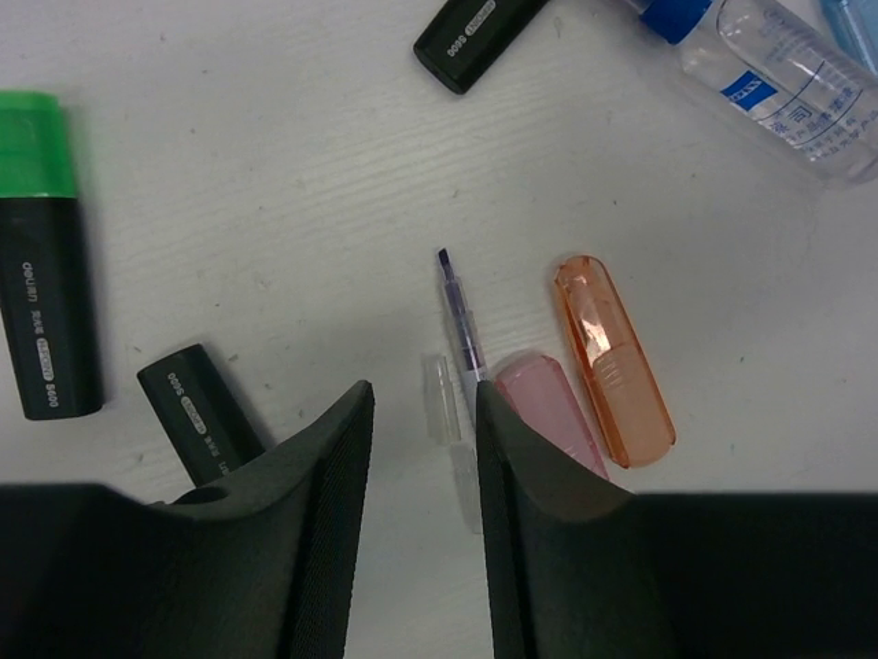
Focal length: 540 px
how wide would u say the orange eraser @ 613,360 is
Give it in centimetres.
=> 2.5 centimetres or so.
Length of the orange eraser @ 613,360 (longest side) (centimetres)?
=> 8.7 centimetres or so.
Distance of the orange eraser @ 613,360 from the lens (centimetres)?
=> It's about 20.0 centimetres away.
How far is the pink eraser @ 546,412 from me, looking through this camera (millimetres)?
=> I'd say 198 millimetres.
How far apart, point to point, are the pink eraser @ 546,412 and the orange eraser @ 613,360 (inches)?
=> Close to 1.3 inches.
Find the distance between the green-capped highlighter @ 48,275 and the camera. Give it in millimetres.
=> Around 170 millimetres.
